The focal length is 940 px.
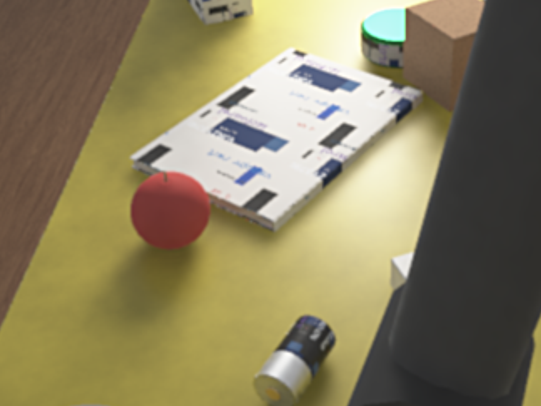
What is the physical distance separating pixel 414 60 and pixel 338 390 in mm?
413

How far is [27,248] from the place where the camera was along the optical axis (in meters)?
2.090

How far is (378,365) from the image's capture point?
1.484ft

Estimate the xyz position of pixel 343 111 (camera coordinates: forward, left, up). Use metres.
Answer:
(0.921, -0.072, 0.091)

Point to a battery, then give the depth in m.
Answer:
(294, 363), 0.645 m

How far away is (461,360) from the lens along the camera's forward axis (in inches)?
16.24

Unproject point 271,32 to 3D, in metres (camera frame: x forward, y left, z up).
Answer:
(1.083, -0.001, 0.198)

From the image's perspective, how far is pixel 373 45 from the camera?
0.996 m

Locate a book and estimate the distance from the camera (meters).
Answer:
(281,136), 0.893 meters

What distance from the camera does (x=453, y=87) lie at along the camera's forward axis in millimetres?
913

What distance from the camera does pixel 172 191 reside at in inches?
29.91

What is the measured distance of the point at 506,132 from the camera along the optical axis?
335 millimetres

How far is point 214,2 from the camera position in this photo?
1092 mm
